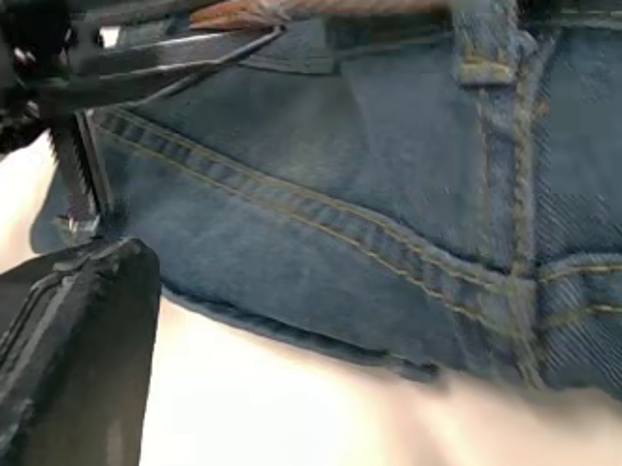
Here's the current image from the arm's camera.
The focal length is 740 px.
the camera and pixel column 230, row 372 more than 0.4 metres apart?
No.
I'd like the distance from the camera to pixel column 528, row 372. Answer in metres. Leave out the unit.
0.150
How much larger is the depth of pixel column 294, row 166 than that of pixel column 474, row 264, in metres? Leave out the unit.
0.071
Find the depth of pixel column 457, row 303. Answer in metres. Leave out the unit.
0.163
